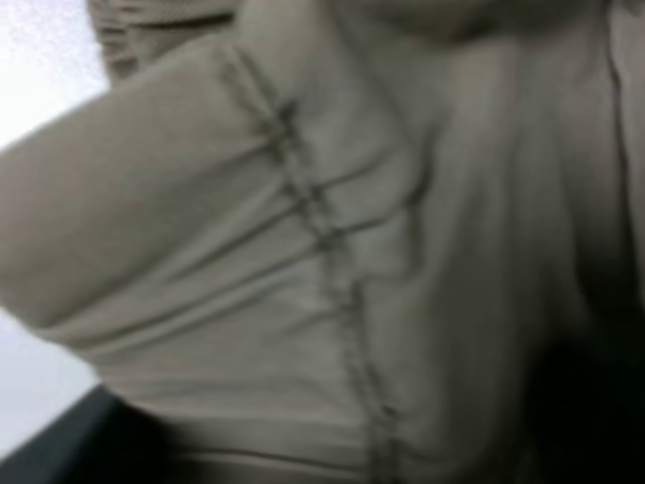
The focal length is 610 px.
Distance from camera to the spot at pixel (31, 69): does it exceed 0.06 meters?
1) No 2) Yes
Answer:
2) Yes
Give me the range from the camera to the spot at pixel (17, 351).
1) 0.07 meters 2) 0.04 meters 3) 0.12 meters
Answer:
3) 0.12 meters
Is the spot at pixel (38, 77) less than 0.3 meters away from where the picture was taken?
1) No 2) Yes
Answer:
2) Yes
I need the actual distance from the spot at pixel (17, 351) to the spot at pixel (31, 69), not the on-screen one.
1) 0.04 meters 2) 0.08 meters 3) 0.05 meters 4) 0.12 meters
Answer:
3) 0.05 meters
